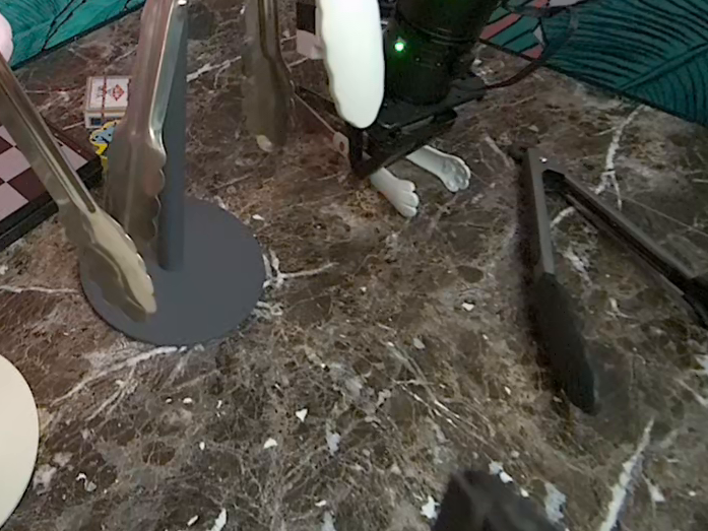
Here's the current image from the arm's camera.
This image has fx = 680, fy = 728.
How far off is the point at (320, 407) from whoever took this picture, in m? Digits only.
0.477

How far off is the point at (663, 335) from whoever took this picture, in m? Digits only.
0.572

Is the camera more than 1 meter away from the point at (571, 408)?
No

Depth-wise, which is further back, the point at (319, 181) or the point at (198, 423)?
point at (319, 181)

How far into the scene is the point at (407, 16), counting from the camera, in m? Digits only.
0.479

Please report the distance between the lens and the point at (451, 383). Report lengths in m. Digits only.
0.511

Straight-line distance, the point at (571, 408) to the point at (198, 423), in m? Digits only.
0.228

